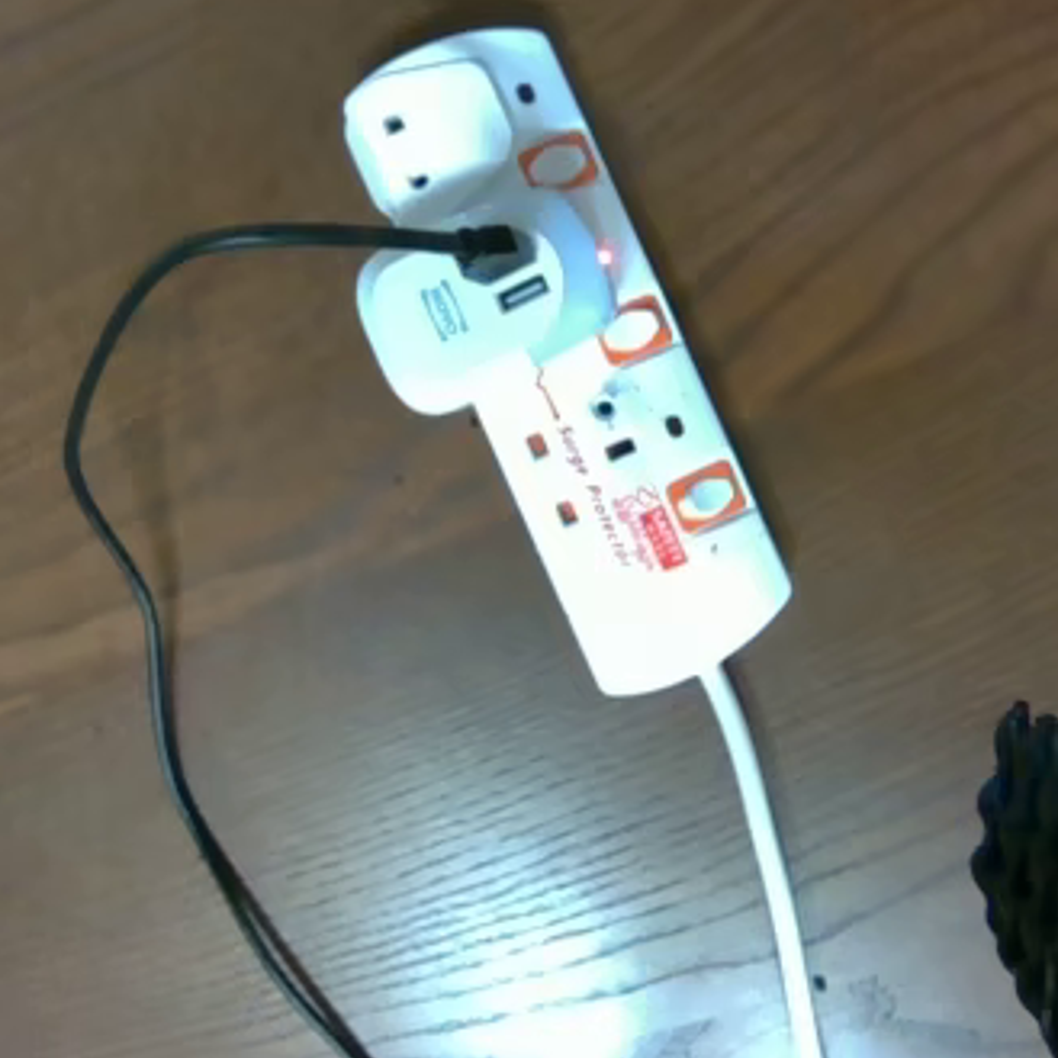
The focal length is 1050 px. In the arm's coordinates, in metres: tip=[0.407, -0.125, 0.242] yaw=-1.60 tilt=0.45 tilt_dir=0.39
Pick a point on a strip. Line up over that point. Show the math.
Strip: at (651, 516)
Where the gripper would land: (579, 577)
Gap right in the image ≈ 0.020 m
Gap up in the image ≈ 0.020 m
Image right, in the arm's axes = (cos(yaw), sin(yaw)) = (cos(-1.60), sin(-1.60)) = (-0.029, -1.000)
Image up, in the arm's axes = (-sin(yaw), cos(yaw)) = (1.000, -0.029)
Move = gap right * image right + gap up * image up = 0.020 * (-0.029, -1.000) + 0.020 * (1.000, -0.029) = (0.019, -0.021) m
New position = tip + move = (0.407, -0.125) + (0.019, -0.021) = (0.426, -0.146) m
Length of the move = sqrt(0.019^2 + (-0.021)^2) = 0.028 m
Lined up before moving (within 0.02 m)? 0.028 >= 0.02, so no
